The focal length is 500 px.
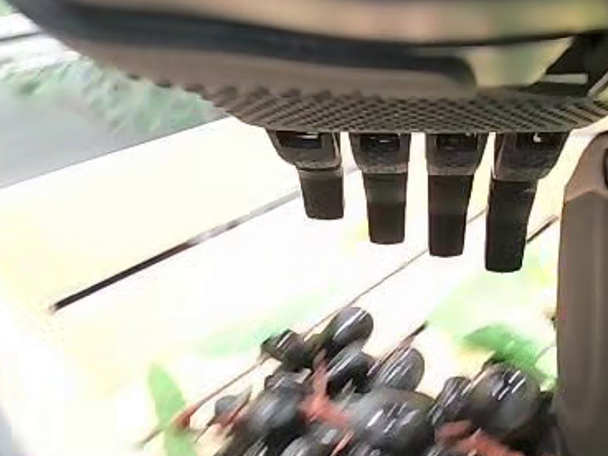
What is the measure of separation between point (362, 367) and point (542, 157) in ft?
0.419

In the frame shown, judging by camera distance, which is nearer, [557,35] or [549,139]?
[557,35]

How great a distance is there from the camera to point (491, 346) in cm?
22.6

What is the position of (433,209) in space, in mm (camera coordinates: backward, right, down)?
(-144, 38, -6)

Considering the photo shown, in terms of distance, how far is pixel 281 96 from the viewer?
74mm

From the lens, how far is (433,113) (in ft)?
0.255

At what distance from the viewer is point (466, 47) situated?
0.179 feet

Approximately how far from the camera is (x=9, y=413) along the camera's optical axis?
167 mm

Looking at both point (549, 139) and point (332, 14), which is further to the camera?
point (549, 139)

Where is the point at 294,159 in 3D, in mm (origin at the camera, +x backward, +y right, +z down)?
(-119, -1, -15)

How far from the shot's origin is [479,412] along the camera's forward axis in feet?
0.494

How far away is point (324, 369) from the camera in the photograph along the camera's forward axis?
0.207 meters

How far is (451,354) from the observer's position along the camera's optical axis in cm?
23.7

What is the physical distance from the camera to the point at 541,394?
14.8cm

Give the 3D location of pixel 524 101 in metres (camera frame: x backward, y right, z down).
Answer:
(-0.066, 0.030, -0.017)

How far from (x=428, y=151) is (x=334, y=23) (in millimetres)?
74

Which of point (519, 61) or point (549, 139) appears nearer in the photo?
point (519, 61)

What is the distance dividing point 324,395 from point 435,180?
0.331ft

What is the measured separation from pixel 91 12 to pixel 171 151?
293 mm
